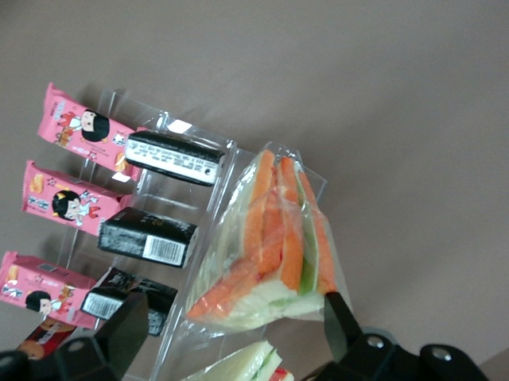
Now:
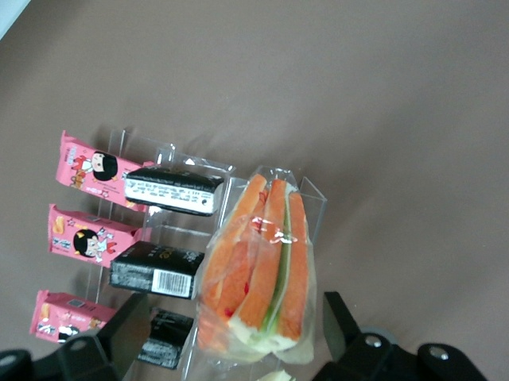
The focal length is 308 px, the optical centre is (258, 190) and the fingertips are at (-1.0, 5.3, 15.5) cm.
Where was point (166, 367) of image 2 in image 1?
[149, 333]
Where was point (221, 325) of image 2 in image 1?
[242, 289]
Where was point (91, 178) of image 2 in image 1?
[78, 137]
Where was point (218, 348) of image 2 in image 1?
[215, 314]
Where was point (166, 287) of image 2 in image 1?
[158, 254]
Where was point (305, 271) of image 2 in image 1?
[327, 243]
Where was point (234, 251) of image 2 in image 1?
[264, 219]
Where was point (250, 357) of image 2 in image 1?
[248, 324]
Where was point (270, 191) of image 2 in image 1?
[280, 168]
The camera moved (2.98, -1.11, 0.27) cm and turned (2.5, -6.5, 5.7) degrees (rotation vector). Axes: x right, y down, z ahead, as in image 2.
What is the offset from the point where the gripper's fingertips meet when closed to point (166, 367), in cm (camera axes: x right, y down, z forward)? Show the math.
Match in image 1: (149, 333)
Lens distortion: small
Corrected for the turn = (149, 333) rotated by (-2.5, 6.5, -5.7) degrees = (200, 353)
Parallax in x = 200 - 166 = 34 px
Pixels from centre = 200 - 258 = -58 px
Depth = (focal length * move right - pixels from centre * move ahead) / parallax = (308 * 2.98 - (-58) * 0.27) / 34 = (917.84 - (-15.66)) / 34 = 933.5 / 34 = 27.5 cm
Right of the camera: about -8.3 cm
Down from the camera: about 16.0 cm
Offset = (right, down, depth) - fingertips = (-8.3, 16.0, 27.5) - (-1.0, 5.3, 15.5) = (-7.3, 10.7, 12.0) cm
Is that point where the fingertips would close? no
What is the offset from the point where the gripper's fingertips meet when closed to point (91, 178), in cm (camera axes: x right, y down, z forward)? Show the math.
Match in image 1: (78, 137)
Lens distortion: small
Corrected for the turn = (78, 137) rotated by (-2.5, 6.5, -5.7) degrees = (120, 169)
Parallax in x = 120 - 91 = 29 px
Pixels from centre = 120 - 258 = -138 px
Depth = (focal length * move right - pixels from centre * move ahead) / parallax = (308 * 2.98 - (-138) * 0.27) / 29 = (917.84 - (-37.26)) / 29 = 955.1 / 29 = 32.9 cm
Right of the camera: about -18.0 cm
Down from the camera: about -1.3 cm
Offset = (right, down, depth) - fingertips = (-18.0, -1.3, 32.9) - (-1.0, 5.3, 15.5) = (-17.0, -6.6, 17.4) cm
Is that point where the fingertips would close? no
